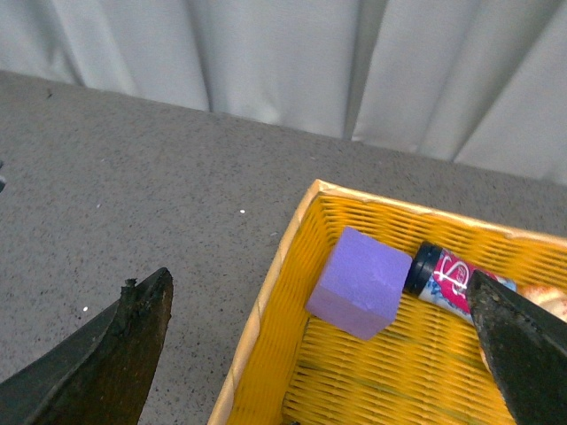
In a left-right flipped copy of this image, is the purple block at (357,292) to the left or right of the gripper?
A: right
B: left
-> B
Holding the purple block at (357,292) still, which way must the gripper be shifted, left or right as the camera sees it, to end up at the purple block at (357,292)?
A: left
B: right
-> B
